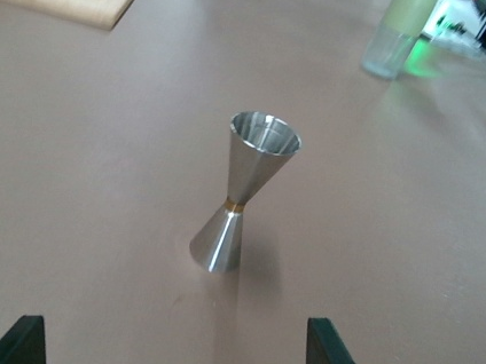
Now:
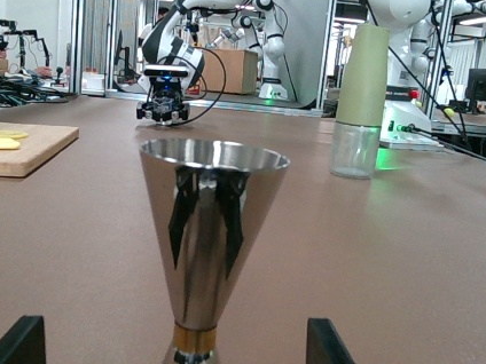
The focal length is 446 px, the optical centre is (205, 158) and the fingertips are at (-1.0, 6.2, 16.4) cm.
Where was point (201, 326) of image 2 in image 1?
[239, 201]
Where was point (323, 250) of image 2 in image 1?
[325, 145]
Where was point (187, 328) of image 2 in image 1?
[232, 201]
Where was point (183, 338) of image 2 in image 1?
[229, 205]
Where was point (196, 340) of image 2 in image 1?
[235, 208]
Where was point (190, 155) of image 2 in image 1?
[252, 133]
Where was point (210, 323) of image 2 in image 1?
[243, 201]
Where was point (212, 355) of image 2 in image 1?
[241, 215]
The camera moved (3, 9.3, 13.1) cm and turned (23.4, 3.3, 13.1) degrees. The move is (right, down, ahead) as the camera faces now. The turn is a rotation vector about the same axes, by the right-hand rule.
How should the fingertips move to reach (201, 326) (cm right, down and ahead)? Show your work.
Match in image 1: (239, 201)
Lens distortion: small
Without the rotation = (239, 201) rotated by (-23.4, -3.3, -13.1) degrees = (249, 394)
Disparity in y = 394 − 326 = 68 px
Pixels from centre = 394 − 158 = 236 px
Depth = (focal length × move down − pixels from centre × move ahead) ÷ disparity = (446 × 9.3 − 236 × 13.1) ÷ 68 = (4147.8 − 3091.6) ÷ 68 = 1056.2 ÷ 68 = 15.5 cm
Right of the camera = (x − centre x) × depth ÷ focal length = (201 − 205) × 15.5 ÷ 446 = -0.1 cm
Down from the camera = (y − centre y) × depth ÷ focal length = (326 − 158) × 15.5 ÷ 446 = 5.8 cm
From the fingertips = (right, down, depth) − fingertips = (-0.1, 5.8, 15.5) − (-1.0, 6.2, 16.4) = (0.9, -0.4, -0.9) cm
Would closing now pinch that exact spot? yes
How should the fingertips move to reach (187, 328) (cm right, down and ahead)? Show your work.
Match in image 1: (232, 201)
Lens distortion: small
Without the rotation = (232, 201) rotated by (-23.4, -3.3, -13.1) degrees = (241, 396)
Disparity in y = 396 − 328 = 68 px
Pixels from centre = 396 − 158 = 238 px
Depth = (focal length × move down − pixels from centre × move ahead) ÷ disparity = (446 × 9.3 − 238 × 13.1) ÷ 68 = (4147.8 − 3117.8) ÷ 68 = 1030 ÷ 68 = 15.1 cm
Right of the camera = (x − centre x) × depth ÷ focal length = (187 − 205) × 15.1 ÷ 446 = -0.6 cm
Down from the camera = (y − centre y) × depth ÷ focal length = (328 − 158) × 15.1 ÷ 446 = 5.8 cm
From the fingertips = (right, down, depth) − fingertips = (-0.6, 5.8, 15.1) − (-1.0, 6.2, 16.4) = (0.4, -0.4, -1.3) cm
Would closing now pinch that exact spot? yes
